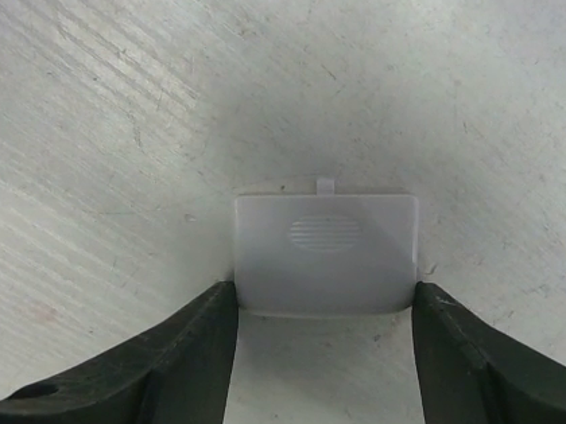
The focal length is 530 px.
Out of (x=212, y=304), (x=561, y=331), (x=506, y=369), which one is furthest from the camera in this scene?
(x=561, y=331)

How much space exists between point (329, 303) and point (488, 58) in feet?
0.245

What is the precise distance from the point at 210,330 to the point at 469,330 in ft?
0.182

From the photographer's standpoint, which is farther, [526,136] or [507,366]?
[526,136]

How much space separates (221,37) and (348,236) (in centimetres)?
5.8

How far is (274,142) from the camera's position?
0.448 feet

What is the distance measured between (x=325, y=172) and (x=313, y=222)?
1.3 centimetres

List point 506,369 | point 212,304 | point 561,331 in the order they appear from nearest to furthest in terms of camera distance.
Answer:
point 506,369
point 212,304
point 561,331

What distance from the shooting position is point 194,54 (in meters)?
0.131

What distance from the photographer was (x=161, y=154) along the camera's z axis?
140 mm

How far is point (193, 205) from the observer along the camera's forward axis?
144 millimetres

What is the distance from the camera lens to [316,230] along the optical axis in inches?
5.45

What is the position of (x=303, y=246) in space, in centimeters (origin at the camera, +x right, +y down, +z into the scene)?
(0.6, 0.9, 14.0)

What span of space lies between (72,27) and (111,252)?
0.058 meters

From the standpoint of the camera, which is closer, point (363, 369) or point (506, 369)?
point (506, 369)

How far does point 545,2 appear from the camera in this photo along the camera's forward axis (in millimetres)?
121

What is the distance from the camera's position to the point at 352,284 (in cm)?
14.1

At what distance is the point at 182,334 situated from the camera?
103 mm

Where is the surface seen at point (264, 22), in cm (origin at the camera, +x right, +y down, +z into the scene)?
(-0.4, -4.5, 12.7)

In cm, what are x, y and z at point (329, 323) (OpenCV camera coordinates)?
(1.4, 3.3, 15.4)

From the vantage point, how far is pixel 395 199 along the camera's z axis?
0.137 meters

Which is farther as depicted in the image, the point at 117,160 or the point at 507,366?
the point at 117,160

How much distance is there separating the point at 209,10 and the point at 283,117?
3.0cm
